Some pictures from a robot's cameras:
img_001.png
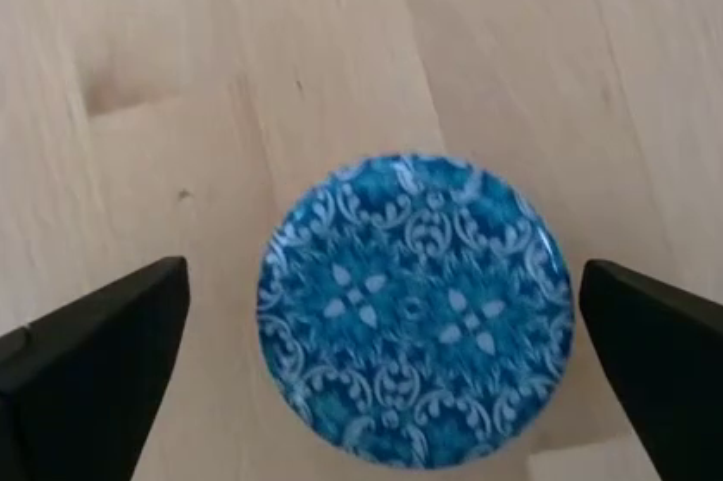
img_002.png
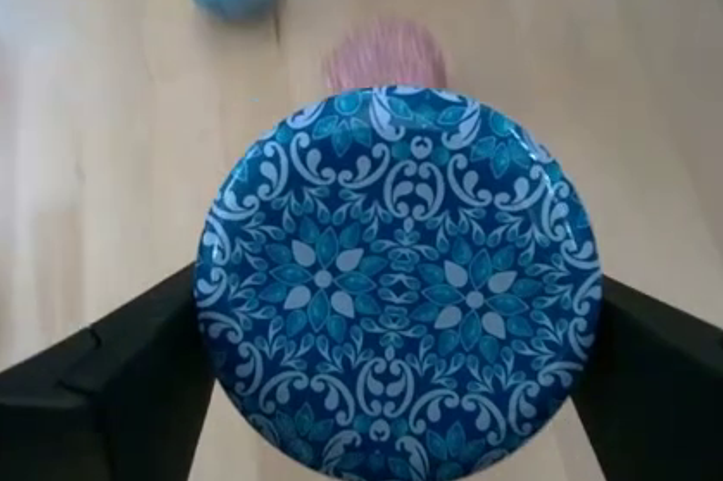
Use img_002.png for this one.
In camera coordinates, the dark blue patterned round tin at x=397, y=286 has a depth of 7.9 cm.
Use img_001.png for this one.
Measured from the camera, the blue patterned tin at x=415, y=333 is 10.4 cm away.
